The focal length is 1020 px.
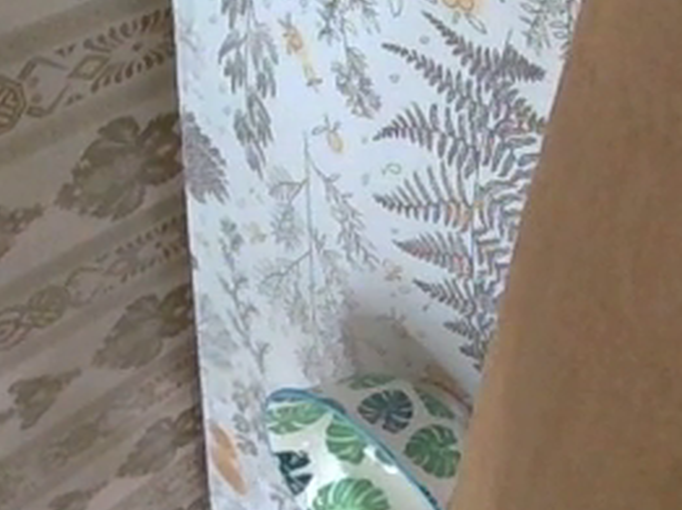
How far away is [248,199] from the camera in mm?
483

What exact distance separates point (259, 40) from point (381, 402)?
148 mm

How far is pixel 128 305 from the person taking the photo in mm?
601

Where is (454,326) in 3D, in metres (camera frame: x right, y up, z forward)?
(0.045, -0.028, 0.401)

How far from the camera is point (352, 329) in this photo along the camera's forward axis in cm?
47.0

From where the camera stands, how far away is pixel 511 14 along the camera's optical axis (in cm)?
28.8

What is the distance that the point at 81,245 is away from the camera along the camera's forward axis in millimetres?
537

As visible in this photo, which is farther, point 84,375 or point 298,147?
point 84,375

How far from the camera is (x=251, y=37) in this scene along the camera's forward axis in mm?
404

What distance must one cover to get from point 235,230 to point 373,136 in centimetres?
15.5

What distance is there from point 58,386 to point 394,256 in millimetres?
275

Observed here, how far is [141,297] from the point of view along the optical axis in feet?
1.980

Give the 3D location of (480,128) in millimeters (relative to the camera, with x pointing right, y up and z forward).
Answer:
(45, 41, 325)

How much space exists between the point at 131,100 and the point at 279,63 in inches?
4.62

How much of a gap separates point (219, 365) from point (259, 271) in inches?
5.23

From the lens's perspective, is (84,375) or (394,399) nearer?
(394,399)

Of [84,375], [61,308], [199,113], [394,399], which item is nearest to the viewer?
[394,399]

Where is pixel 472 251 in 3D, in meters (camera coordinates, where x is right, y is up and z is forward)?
(0.048, 0.002, 0.365)

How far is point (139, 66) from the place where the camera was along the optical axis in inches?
18.86

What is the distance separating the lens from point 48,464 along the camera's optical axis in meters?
0.652

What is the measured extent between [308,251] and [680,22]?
1.308ft

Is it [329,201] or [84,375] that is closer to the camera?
[329,201]

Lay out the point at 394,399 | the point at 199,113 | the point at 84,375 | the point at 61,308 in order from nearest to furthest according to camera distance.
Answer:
the point at 394,399 → the point at 199,113 → the point at 61,308 → the point at 84,375
